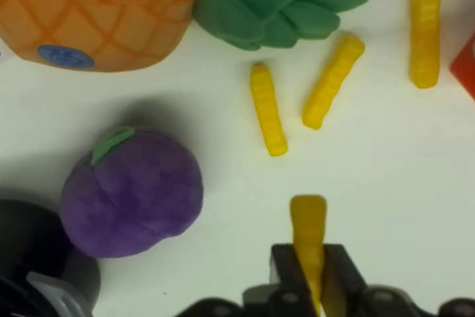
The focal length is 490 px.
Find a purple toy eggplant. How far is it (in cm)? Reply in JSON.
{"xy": [132, 192], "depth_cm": 25.5}
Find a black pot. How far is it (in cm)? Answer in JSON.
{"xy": [58, 249], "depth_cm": 30.0}
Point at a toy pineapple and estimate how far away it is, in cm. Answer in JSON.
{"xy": [86, 16], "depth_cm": 19.2}
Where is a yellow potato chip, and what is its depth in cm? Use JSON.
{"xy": [308, 212], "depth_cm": 17.3}
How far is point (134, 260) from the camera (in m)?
0.350
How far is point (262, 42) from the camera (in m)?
0.239
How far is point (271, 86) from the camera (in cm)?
27.4
